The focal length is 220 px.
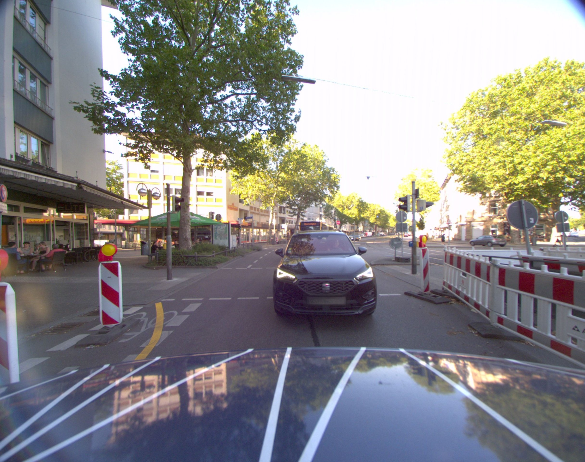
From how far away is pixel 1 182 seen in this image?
7.53 meters

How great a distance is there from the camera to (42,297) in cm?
584

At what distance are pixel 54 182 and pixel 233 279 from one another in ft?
23.5

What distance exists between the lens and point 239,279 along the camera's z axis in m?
8.29

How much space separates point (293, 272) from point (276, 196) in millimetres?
30806

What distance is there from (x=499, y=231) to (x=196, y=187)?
50592 mm

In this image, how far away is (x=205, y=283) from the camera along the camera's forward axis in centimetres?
756

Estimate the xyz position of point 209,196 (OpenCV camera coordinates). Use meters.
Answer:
(-12.03, -4.93, 31.58)

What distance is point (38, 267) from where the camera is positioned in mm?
8636

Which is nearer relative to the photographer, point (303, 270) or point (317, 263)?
point (303, 270)

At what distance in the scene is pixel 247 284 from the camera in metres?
7.44

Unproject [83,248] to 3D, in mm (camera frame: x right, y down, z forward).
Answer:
(-14052, 1190, 14403)

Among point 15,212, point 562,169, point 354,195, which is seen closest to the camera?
point 15,212

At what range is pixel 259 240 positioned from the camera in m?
45.4

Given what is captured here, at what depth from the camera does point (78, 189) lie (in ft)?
28.5

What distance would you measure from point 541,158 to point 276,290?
1208 inches

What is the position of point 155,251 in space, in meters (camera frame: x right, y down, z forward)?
(-7.97, 1.20, 12.51)

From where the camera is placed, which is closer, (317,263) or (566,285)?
(566,285)

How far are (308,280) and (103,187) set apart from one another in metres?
18.6

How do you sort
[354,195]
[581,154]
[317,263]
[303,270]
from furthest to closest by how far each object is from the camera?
1. [354,195]
2. [581,154]
3. [317,263]
4. [303,270]

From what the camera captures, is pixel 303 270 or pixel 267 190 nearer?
pixel 303 270

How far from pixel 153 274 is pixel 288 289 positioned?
8.20m

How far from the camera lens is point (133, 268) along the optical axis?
34.8 feet
